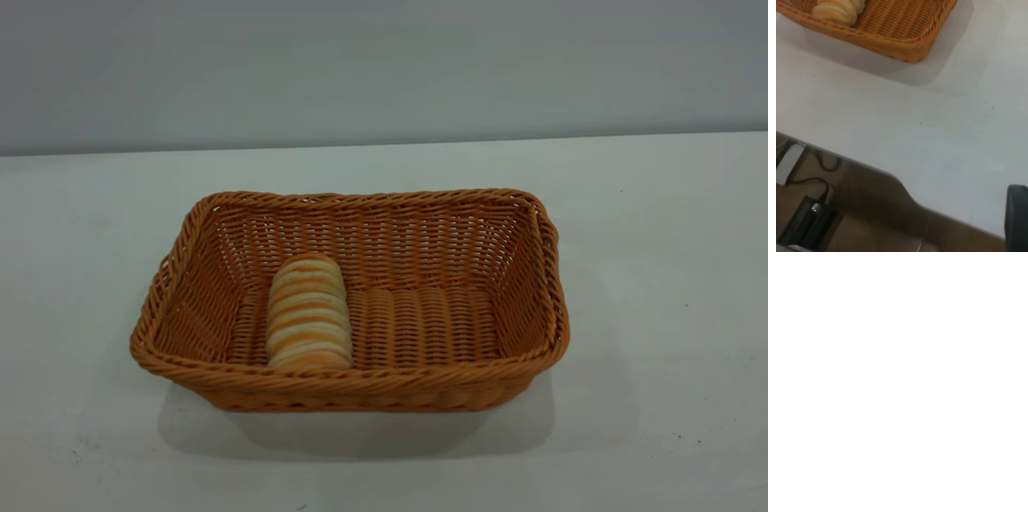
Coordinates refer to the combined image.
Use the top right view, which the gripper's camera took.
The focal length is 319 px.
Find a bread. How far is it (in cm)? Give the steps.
Pixel: (837, 9)
Endpoints: (812, 13), (860, 13)
Size in the image = 860 - 812 = 48 px
Physical size ≈ 7.3 cm
Depth = focal length × physical size / size in the image = 319 × 7.3 / 48 = 48.5 cm
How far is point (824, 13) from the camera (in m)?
0.470
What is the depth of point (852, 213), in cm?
122.3
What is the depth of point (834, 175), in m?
1.288
